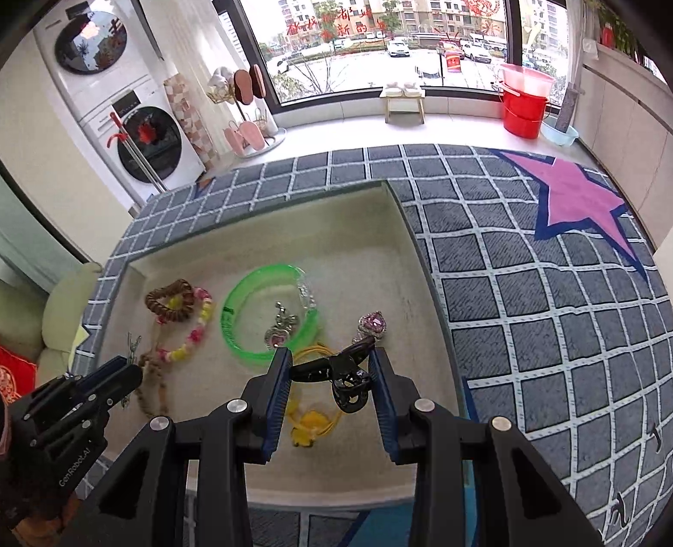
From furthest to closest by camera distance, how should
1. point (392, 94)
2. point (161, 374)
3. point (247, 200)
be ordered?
1. point (392, 94)
2. point (247, 200)
3. point (161, 374)

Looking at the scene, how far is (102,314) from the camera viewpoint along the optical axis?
0.803ft

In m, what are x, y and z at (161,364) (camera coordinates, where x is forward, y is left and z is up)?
(0.176, 0.145, -0.074)

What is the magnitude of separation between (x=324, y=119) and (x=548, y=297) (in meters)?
1.91

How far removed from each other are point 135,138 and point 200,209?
1344mm

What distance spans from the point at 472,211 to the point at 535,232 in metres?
0.06

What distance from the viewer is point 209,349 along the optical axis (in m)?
0.18

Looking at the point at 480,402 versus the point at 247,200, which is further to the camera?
the point at 247,200

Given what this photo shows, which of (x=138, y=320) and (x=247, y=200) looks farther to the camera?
(x=247, y=200)

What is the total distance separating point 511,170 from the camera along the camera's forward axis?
23.0cm

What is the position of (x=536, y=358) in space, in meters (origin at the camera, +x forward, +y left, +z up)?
(0.128, -0.130, -0.052)

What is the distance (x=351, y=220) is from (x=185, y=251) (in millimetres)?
159

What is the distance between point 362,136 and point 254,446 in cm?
162.3

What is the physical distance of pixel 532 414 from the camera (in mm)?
110

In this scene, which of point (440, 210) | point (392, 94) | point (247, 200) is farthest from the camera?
point (392, 94)

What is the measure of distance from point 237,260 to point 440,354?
0.18 metres

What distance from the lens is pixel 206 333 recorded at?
7.37 inches

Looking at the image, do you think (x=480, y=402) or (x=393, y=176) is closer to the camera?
(x=480, y=402)

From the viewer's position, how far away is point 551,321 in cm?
13.7

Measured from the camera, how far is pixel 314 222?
214 mm

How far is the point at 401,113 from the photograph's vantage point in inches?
58.04

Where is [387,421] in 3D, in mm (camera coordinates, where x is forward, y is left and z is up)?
(73, -17, -46)

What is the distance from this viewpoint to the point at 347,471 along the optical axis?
117 mm
